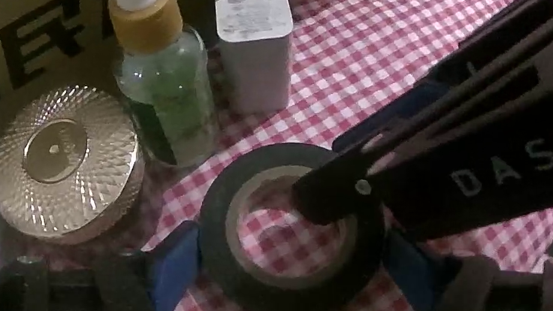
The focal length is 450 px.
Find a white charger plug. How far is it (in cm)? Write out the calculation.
Location: (254, 43)
Endpoints: (217, 37), (291, 32)
Apparent size = sqrt((291 - 217)**2 + (37 - 32)**2) = 74 px
Actual size ~ 2.6 cm
Distance = focal length * actual size / apparent size = 450 * 2.6 / 74 = 15.8 cm
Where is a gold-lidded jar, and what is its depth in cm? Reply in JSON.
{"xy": [69, 169], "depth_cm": 12.4}
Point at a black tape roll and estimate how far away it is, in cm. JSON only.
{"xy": [290, 259], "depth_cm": 15.7}
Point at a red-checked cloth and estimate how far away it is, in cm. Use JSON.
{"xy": [440, 7], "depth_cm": 22.7}
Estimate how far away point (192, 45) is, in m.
0.130
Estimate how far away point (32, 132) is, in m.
0.130
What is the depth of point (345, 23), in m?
0.219
